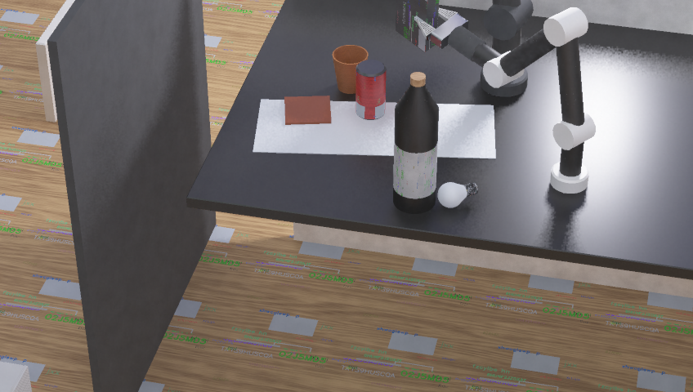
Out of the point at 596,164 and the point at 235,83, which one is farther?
the point at 235,83

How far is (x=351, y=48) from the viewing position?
12.270ft

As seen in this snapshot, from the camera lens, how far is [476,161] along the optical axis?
353.6cm

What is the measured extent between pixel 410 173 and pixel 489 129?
1.193 ft

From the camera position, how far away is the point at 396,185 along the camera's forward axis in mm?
3374

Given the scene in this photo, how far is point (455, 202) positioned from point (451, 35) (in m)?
0.404

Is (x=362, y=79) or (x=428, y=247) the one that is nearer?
(x=362, y=79)

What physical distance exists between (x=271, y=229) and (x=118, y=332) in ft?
2.740

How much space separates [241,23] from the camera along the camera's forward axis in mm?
5516

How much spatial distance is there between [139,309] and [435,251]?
0.896 m

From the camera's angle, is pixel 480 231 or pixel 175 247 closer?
pixel 480 231

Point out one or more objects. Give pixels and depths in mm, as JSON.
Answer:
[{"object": "can", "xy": [370, 90], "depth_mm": 3600}, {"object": "tile", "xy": [307, 110], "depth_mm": 3675}]

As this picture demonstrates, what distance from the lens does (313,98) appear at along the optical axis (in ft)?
12.181

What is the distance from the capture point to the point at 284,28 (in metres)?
3.957

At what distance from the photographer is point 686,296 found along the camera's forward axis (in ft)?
14.501

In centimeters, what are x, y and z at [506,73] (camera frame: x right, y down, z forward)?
(33.8, -26.0, 348.7)

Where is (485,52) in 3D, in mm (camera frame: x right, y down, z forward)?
(296, -307, 3526)

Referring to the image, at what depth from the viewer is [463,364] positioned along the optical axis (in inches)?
165.96
